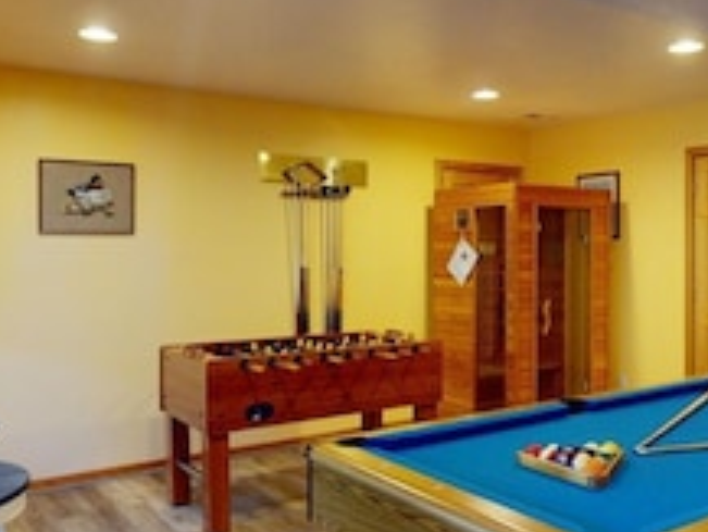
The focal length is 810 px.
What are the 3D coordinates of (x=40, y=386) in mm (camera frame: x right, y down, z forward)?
(-1683, 657, 4666)

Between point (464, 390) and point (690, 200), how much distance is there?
6.56 ft

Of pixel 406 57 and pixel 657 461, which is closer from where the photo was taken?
pixel 657 461

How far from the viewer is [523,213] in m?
5.33

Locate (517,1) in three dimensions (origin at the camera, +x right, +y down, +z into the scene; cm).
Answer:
(65, -103, 310)

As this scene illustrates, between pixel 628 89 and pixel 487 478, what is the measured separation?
11.4 ft

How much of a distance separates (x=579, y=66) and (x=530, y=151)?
7.71ft

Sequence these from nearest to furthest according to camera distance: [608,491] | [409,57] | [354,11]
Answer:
[608,491]
[354,11]
[409,57]

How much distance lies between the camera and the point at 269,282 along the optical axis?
5364 mm

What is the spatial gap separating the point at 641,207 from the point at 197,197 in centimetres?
305

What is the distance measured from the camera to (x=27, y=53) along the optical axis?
4217mm

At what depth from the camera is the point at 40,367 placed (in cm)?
467

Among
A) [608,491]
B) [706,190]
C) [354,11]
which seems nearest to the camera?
[608,491]

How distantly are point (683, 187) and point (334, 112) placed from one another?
2.44 m

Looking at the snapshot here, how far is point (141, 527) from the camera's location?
398 cm

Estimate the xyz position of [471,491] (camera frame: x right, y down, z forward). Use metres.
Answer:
(0.29, 0.54, 1.94)

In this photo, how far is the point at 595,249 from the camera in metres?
5.68

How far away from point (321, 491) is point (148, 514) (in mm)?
2206

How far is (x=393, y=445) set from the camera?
239 cm

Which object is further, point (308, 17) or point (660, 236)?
point (660, 236)

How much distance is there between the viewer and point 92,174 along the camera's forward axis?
4768mm

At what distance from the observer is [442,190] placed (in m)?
5.89

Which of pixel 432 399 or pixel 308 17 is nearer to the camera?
pixel 308 17
